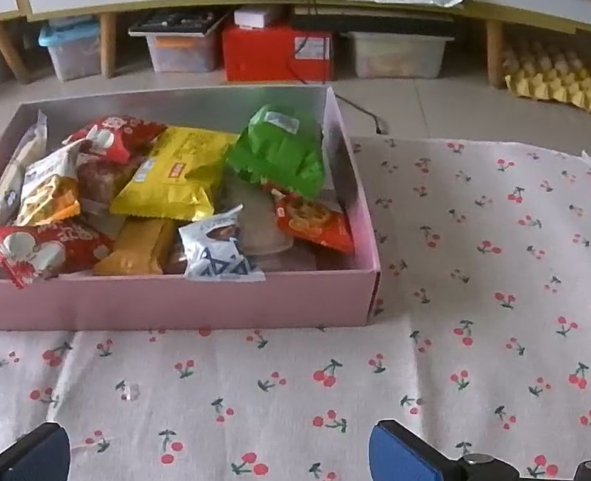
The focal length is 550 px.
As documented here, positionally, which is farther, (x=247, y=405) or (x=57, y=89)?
(x=57, y=89)

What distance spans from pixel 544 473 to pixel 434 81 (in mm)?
1060

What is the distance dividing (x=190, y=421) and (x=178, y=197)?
0.431 feet

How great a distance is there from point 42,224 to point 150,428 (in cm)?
12.7

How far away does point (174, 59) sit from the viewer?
1.17m

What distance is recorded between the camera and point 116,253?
0.30 metres

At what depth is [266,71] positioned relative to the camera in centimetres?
114.5

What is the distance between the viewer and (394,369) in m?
0.29

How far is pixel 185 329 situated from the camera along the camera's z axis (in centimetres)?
30.7

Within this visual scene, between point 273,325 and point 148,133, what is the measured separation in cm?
16.1

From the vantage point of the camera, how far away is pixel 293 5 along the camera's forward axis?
1.06m

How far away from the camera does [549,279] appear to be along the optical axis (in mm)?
342

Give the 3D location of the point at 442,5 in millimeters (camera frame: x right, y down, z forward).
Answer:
(292, -455, 983)

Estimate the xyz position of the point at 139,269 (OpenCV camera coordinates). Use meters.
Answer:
(-0.084, 0.015, 0.292)

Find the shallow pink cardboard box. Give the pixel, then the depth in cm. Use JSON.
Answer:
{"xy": [160, 305], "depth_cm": 28.7}

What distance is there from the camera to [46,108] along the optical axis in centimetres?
40.3

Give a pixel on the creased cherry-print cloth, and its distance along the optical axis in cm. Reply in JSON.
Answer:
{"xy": [480, 379], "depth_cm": 28.8}

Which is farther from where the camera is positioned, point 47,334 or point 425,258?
point 425,258

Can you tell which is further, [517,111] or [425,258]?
[517,111]
